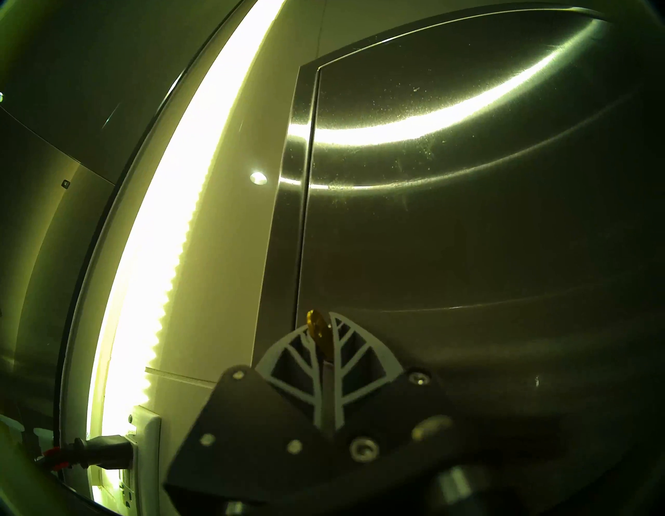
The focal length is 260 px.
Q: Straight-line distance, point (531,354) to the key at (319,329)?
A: 8 centimetres
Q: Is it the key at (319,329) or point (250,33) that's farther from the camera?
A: Point (250,33)
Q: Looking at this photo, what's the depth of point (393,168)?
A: 14 centimetres
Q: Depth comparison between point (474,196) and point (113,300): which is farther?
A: Point (113,300)
